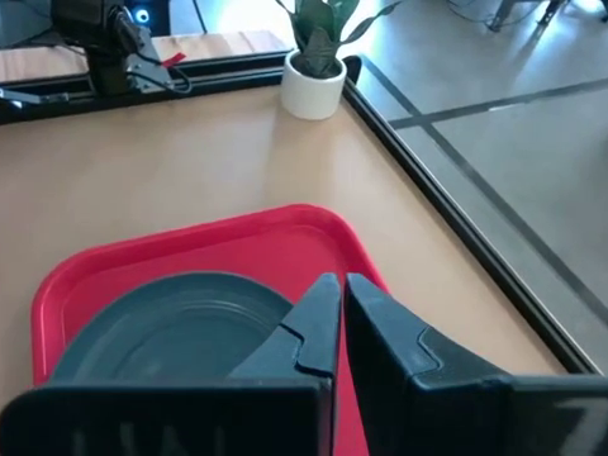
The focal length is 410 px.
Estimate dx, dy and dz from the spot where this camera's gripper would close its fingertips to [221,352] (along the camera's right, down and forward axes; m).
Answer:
(-0.092, 0.100, 0.286)

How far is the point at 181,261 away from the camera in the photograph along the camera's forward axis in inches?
18.47

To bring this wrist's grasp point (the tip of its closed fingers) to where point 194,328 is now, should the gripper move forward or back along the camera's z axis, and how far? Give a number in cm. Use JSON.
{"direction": "forward", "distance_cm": 29.2}

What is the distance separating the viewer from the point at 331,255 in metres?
0.505

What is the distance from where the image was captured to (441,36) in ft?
9.090

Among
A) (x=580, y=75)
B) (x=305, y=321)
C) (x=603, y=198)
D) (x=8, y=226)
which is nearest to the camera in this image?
(x=305, y=321)

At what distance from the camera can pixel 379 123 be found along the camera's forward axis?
2.182 feet

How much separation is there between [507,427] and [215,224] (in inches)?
18.20

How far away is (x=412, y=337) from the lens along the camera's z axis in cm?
7.0

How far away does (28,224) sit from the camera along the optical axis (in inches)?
18.86

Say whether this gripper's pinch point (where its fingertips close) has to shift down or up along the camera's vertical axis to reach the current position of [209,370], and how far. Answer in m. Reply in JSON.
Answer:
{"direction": "down", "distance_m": 0.113}

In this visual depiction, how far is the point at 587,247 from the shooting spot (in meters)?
1.728

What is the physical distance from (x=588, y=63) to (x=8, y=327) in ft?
11.591

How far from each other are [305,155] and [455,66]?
230.9 cm

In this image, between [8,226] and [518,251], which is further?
[518,251]

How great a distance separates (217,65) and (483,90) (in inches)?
84.62

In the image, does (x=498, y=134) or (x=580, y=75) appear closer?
(x=498, y=134)

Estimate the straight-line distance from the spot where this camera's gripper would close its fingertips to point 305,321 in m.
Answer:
0.035

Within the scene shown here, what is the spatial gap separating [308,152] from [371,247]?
18.5cm

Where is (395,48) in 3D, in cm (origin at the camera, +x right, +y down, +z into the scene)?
(57.4, -112.0, 257.3)

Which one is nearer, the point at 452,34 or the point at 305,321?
the point at 305,321

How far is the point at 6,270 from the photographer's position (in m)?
0.440

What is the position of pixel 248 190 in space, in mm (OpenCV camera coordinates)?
(-73, -50, 557)

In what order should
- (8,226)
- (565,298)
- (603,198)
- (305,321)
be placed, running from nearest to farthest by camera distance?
(305,321) < (8,226) < (565,298) < (603,198)

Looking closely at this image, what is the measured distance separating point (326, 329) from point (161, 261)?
0.425 m

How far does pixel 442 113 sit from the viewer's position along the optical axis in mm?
2196

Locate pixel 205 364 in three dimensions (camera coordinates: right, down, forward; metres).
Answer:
(-0.092, 0.127, 0.388)
